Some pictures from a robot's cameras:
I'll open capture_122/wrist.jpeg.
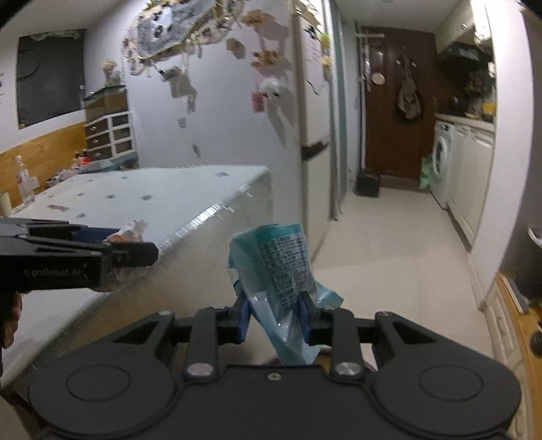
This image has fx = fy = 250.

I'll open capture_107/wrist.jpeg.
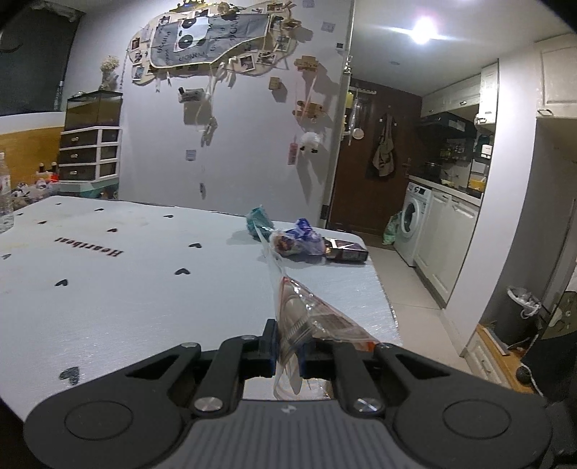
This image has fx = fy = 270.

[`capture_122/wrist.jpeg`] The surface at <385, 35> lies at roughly 2.09 metres from the camera.
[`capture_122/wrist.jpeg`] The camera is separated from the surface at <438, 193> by 2.23 metres.
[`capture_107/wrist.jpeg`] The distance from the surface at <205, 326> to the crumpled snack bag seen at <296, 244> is 0.27 metres.
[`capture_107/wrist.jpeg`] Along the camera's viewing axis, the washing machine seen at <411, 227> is 2.64 metres out.
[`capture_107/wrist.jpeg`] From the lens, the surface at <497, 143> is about 1.21 metres away.
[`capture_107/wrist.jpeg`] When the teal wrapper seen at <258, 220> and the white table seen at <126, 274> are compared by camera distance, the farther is the teal wrapper.
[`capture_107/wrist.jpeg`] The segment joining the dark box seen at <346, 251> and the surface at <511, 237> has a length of 1.24 metres.
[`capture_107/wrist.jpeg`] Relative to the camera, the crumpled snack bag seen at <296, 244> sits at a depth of 0.52 metres.
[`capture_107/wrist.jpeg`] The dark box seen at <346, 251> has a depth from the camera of 0.55 metres.
